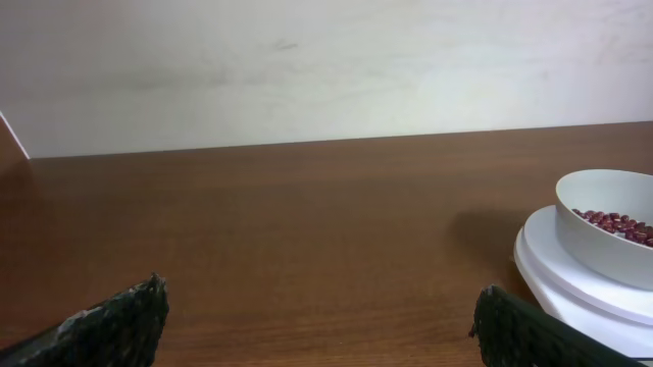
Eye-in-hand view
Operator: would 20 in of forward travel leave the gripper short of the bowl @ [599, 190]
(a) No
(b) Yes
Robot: a
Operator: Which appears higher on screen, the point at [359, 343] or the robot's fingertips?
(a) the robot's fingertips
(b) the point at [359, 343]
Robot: a
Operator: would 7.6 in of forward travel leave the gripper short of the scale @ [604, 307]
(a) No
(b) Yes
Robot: a
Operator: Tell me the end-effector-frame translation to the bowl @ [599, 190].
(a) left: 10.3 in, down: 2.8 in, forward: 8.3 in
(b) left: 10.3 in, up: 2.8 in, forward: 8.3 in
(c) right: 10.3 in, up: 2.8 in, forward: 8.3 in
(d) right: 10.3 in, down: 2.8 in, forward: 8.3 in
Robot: d
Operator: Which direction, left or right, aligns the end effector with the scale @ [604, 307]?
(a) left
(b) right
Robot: b
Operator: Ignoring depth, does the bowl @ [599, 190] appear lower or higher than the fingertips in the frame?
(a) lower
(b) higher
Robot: b
